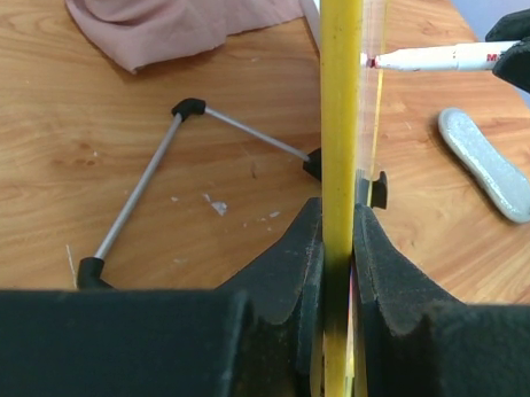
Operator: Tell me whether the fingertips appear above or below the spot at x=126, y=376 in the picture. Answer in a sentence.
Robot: The fingertips appear above the spot at x=126, y=376 in the picture.
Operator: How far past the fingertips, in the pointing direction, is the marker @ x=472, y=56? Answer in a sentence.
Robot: Only counting the approach direction, the marker @ x=472, y=56 is forward of the fingertip plane by 2.1 in.
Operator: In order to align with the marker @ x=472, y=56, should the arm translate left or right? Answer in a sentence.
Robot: The side of the gripper that the marker @ x=472, y=56 is on is the right.
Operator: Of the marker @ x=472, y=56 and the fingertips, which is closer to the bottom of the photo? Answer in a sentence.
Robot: The fingertips are closer to the bottom edge than the marker @ x=472, y=56.
